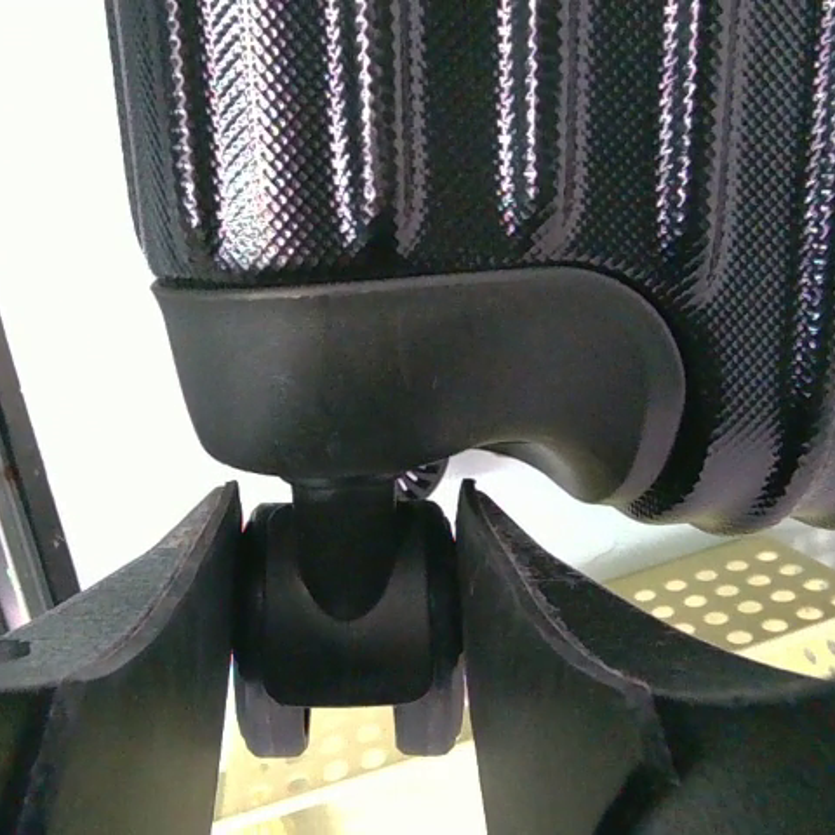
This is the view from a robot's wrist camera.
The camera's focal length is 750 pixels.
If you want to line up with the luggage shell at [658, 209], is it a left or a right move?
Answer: right
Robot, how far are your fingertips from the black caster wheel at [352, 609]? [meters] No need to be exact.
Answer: about 0.04 m
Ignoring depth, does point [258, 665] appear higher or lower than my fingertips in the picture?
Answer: lower
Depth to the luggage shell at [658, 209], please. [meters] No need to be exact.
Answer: about 0.10 m
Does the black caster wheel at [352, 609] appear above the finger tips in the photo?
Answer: no
